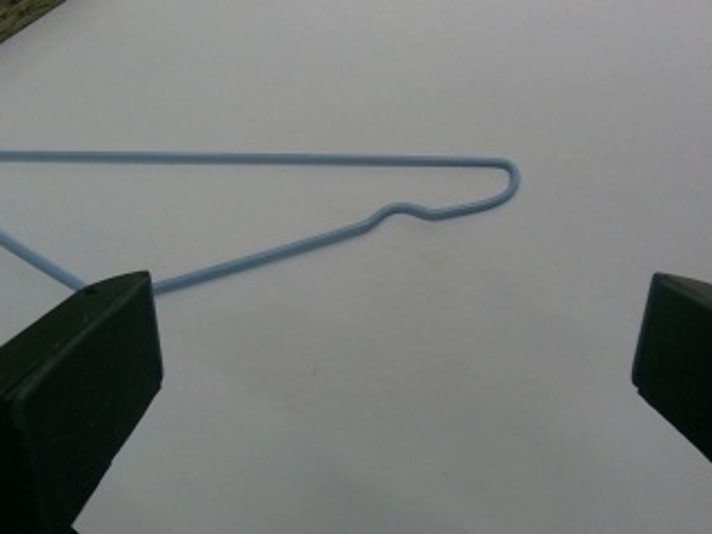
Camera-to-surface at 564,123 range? The surface at 564,123 is at a depth of 0.284 m.
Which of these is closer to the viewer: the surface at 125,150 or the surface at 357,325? Of the surface at 125,150 and the surface at 357,325, the lower depth value goes to the surface at 357,325.
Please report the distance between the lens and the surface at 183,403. The surface at 183,403 has a depth from the camera of 0.207 m.
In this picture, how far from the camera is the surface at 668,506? Seen from the camera, the surface at 668,506 lies at a depth of 0.171 m.
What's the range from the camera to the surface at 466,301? In camera coordinates, the surface at 466,301 has a depth of 0.224 m.
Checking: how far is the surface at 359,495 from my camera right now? From the viewpoint of this photo, the surface at 359,495 is 0.181 m away.
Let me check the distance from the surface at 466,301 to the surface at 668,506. The surface at 466,301 and the surface at 668,506 are 0.105 m apart.
